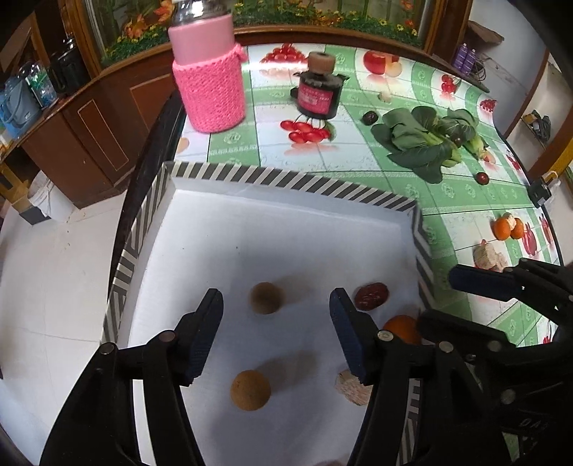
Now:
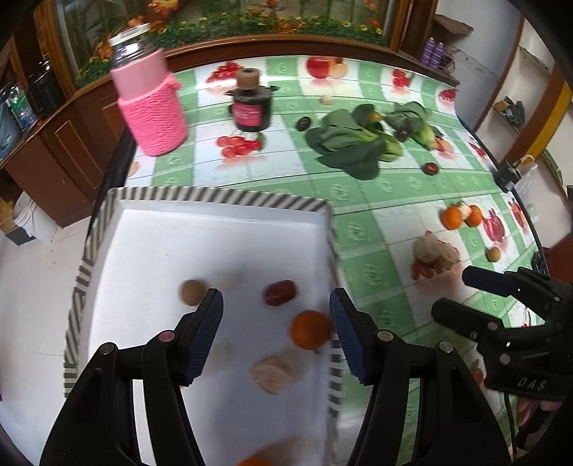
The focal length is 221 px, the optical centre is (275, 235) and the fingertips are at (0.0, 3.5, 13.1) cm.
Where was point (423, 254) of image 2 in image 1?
[481, 262]
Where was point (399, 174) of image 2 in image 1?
[458, 181]
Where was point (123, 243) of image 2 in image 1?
[176, 230]
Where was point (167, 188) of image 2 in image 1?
[240, 167]
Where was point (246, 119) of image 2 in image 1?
[315, 105]
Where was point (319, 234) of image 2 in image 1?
[407, 236]
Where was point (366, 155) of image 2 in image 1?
[434, 158]
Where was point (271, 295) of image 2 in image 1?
[360, 299]
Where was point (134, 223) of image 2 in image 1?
[189, 207]
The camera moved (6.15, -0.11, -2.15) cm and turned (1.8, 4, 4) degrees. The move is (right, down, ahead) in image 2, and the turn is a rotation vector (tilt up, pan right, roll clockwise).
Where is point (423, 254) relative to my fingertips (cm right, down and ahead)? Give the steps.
Match in image 1: (481, 262)
Lens distortion: too large to triangulate
Estimated depth ≈ 19.8 cm
Right of the camera ≈ 15.8 cm
Down from the camera ≈ 2.0 cm
Offset = (right, down, depth) − fingertips = (15.8, 2.0, 19.8) − (0.0, 3.5, 13.1) = (15.8, -1.5, 6.7) cm
Would closing now pinch that exact spot? no
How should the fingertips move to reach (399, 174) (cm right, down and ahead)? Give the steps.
Match in image 1: (458, 181)
Lens distortion: too large to triangulate
Estimated depth ≈ 26.7 cm
Right of the camera ≈ 17.4 cm
Down from the camera ≈ -8.5 cm
Offset = (right, down, depth) − fingertips = (17.4, -8.5, 26.7) − (0.0, 3.5, 13.1) = (17.4, -12.0, 13.6) cm
Would closing now pinch that exact spot? no
